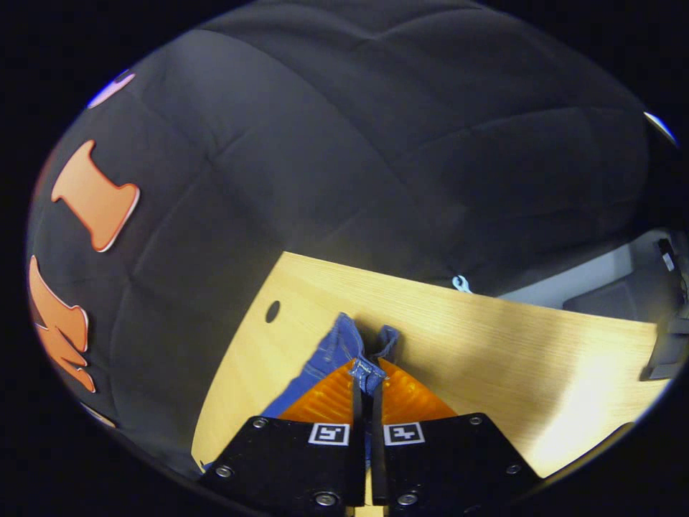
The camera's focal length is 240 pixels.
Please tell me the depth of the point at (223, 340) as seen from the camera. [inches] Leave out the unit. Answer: 19.6
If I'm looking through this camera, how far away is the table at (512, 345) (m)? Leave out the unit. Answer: 0.109
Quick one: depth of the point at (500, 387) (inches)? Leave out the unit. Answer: 3.8
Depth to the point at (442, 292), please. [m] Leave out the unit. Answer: 0.175
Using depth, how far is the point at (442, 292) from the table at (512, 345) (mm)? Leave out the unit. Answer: 78
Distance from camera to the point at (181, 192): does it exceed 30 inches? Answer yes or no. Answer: No.
